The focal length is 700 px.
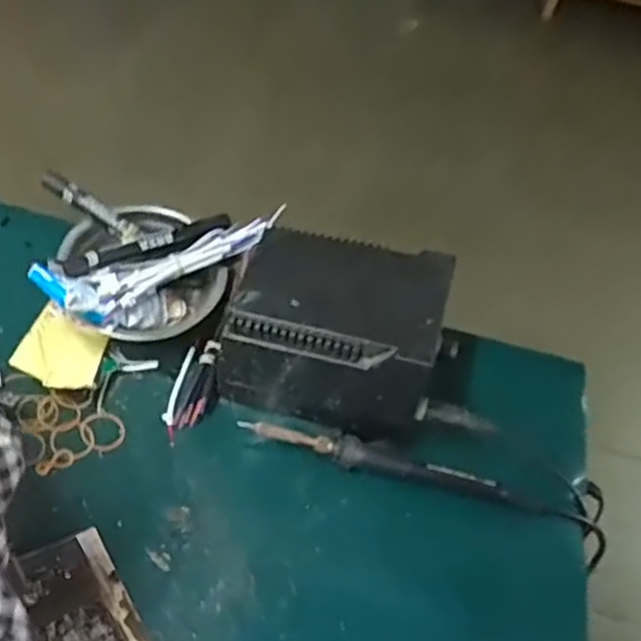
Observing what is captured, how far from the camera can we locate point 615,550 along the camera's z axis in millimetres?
1618

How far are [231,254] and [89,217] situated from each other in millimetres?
118

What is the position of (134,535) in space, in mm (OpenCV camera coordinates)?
(-120, 139, 430)

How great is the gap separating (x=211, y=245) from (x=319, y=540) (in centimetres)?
23.1

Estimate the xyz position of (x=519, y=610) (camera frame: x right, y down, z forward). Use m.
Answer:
(0.133, 0.197, 0.481)

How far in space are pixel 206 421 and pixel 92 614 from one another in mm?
172

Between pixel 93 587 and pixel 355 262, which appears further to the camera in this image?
pixel 355 262

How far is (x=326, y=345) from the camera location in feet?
1.57

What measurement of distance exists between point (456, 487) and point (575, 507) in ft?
0.27

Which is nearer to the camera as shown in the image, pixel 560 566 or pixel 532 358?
pixel 560 566

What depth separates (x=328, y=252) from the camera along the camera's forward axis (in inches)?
21.11

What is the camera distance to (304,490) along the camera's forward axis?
48.7 cm

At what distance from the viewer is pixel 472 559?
0.49 meters

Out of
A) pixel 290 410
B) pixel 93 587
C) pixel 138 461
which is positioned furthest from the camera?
pixel 290 410

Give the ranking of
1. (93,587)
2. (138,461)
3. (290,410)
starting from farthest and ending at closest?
(290,410)
(138,461)
(93,587)

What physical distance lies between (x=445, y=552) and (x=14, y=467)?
0.994 feet

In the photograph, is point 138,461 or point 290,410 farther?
point 290,410

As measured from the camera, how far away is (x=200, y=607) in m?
0.41

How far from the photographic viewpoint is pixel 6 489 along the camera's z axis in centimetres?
30.6

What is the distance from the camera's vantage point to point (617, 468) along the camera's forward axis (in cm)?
159.0

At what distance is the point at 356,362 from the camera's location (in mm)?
480

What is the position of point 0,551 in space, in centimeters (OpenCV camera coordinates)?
(-14.2, 10.2, 28.3)

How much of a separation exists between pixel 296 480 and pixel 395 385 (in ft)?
0.31
